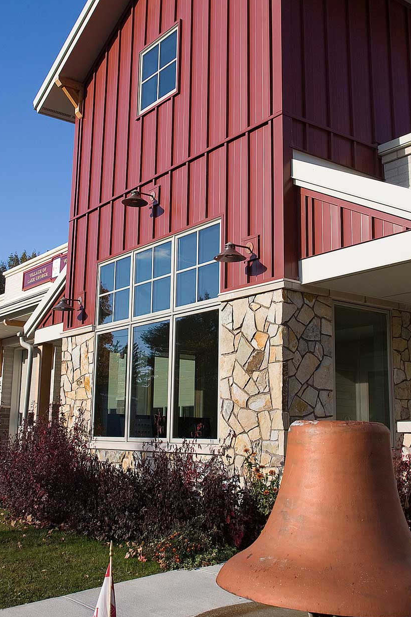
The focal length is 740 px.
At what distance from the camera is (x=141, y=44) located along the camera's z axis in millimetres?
13193

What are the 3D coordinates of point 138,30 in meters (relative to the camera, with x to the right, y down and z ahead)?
(-1.25, -5.16, 13.34)

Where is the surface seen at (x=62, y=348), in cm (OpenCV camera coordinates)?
(-283, 77, 1467)

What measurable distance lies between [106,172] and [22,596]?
8.89 m

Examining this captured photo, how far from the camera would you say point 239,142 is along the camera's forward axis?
10.2m

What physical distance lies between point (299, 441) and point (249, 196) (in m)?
6.78

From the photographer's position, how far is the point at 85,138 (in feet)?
48.7

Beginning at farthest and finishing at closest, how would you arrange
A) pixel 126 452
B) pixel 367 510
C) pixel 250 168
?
1. pixel 126 452
2. pixel 250 168
3. pixel 367 510

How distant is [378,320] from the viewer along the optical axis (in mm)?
10053

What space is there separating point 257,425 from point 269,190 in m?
2.96

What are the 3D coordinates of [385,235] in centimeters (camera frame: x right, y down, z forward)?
(197, -79, 806)

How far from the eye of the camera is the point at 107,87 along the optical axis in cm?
1413

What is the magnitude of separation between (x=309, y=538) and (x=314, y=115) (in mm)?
7671

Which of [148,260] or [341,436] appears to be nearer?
[341,436]

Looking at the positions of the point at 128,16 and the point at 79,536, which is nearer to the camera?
the point at 79,536

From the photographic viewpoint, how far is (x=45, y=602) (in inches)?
248

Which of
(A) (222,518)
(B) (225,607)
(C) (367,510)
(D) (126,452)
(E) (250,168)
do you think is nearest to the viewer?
(C) (367,510)

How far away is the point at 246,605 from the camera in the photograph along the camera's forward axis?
13.5 feet

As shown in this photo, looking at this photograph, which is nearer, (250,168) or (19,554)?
(19,554)

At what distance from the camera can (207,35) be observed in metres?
11.3

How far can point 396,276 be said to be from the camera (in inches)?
340

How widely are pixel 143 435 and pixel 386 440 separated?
859 centimetres

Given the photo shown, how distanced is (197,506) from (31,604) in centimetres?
248
